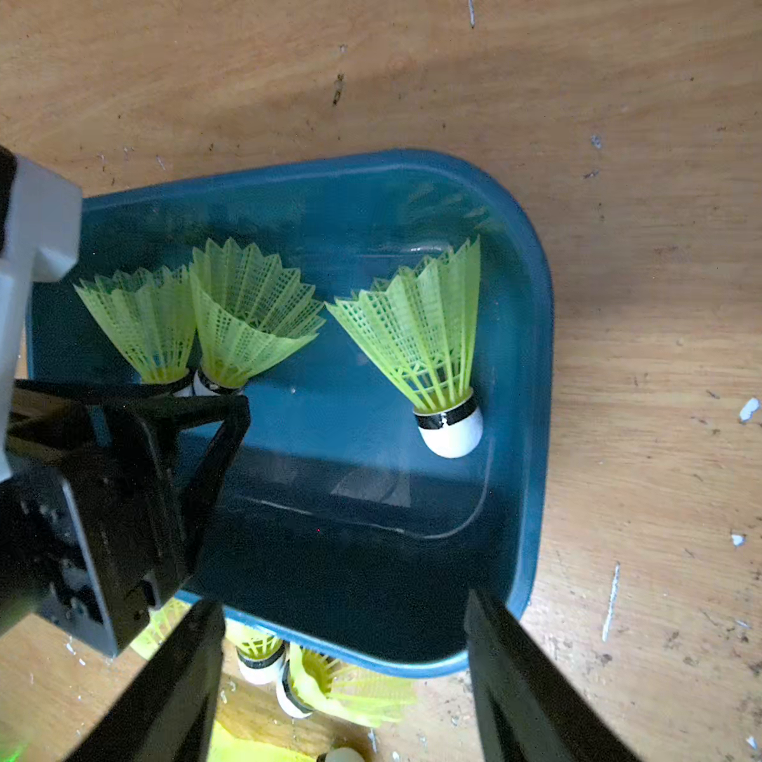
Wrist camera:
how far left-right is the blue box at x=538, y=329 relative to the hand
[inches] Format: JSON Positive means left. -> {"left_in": -2.3}
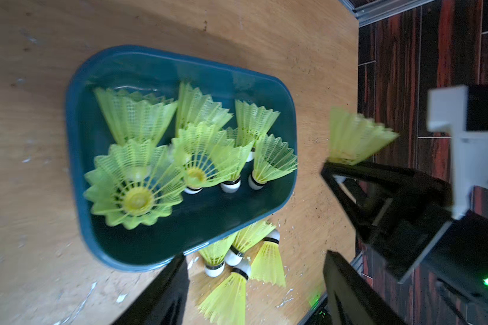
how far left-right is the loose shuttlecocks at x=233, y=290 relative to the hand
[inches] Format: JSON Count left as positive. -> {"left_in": 1.0}
